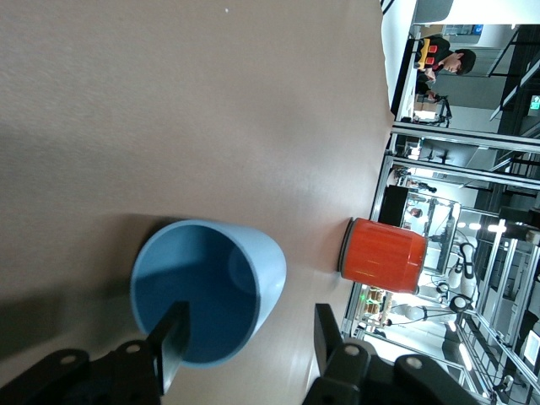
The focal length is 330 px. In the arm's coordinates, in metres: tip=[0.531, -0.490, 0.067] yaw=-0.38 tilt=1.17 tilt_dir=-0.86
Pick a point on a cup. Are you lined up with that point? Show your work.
Cup: pixel (206, 290)
Where the gripper would land if lowered vertically: (144, 287)
Gap right in the image ≈ 0.043 m
Gap up in the image ≈ -0.038 m
Image right, in the arm's axes = (cos(yaw), sin(yaw)) = (cos(-0.38), sin(-0.38)) = (0.929, -0.371)
Image up, in the arm's axes = (-sin(yaw), cos(yaw)) = (0.371, 0.929)
Move = gap right × image right + gap up × image up = 0.043 × (0.929, -0.371) + (-0.038) × (0.371, 0.929) = (0.026, -0.051) m
Target = tip + move = (0.531, -0.490) + (0.026, -0.051) = (0.557, -0.541) m
Length of the move = √(0.026² + (-0.051)²) = 0.057 m
Lined up (within 0.02 m)? 0.057 ≥ 0.02, so no
